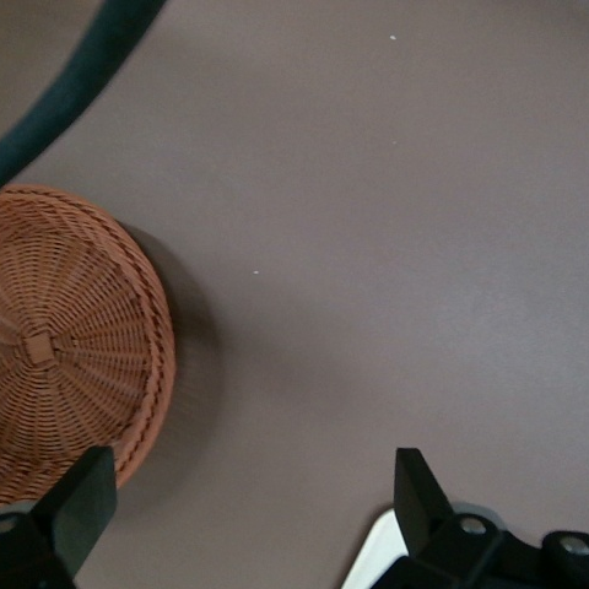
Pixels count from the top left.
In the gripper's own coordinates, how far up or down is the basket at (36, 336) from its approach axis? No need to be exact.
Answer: 1 inch down
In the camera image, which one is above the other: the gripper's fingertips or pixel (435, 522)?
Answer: the gripper's fingertips
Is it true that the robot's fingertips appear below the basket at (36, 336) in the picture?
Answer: yes
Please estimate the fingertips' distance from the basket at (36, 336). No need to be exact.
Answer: 14 inches
